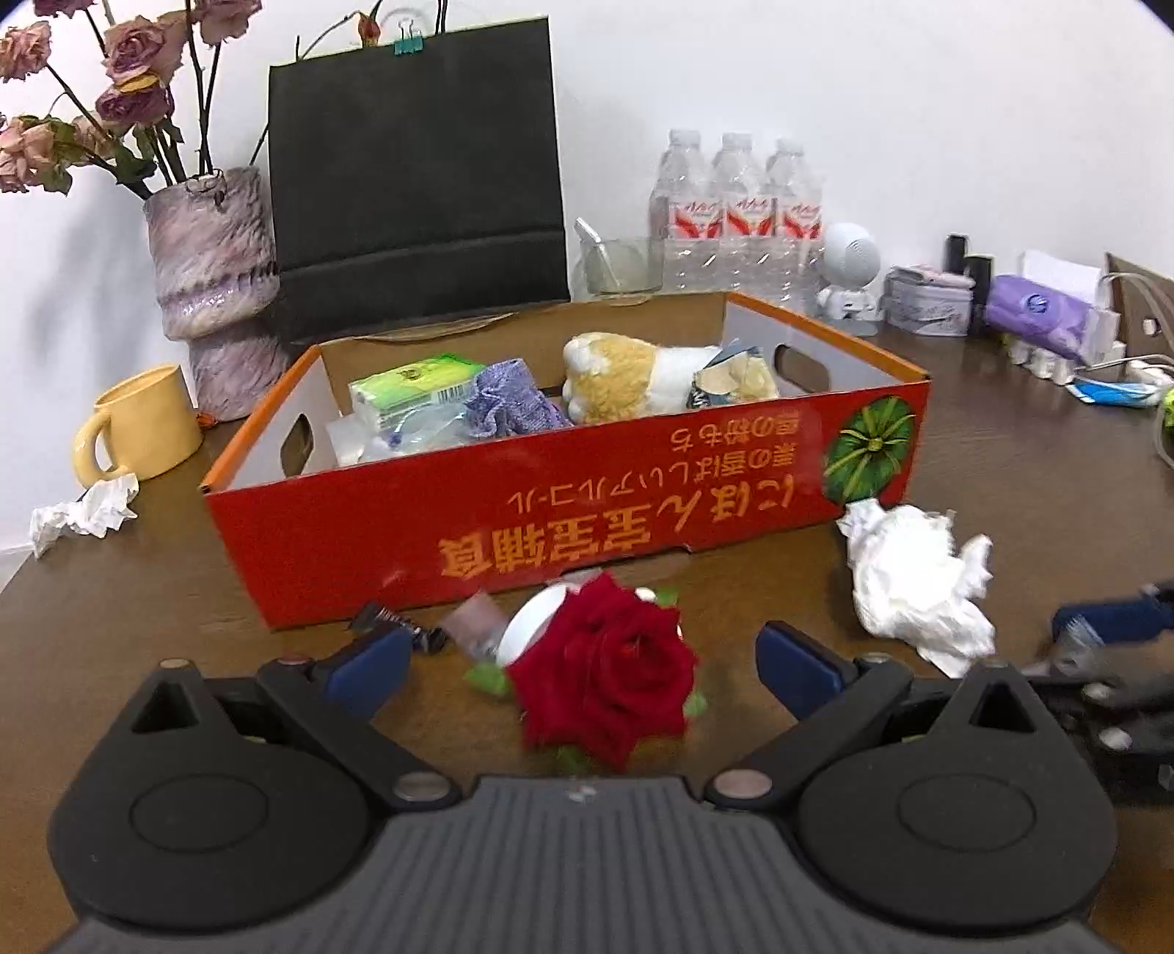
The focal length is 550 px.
> Suppose you tipped the photo onto its side so its top edge faced right. Which of the plush toy or the white lid would sit nearer the left edge?
the white lid
> With a dark bar growing down from the image's top, would the white lid stay uncovered longer than the yellow mug?
yes
> In a left-right mirrored copy of the photo, which side of the crumpled white tissue is the yellow mug on, left or right?
right
> If the camera rolled a half turn around its lens axis, which side of the image would the crumpled white tissue be on, left or right?
left
> Which side of the yellow mug is the plush toy not on, right or left?
left
> A list sorted from nearest to farthest from the camera puts the yellow mug before the red rose at (604,672). Is that order wrong or correct?
wrong
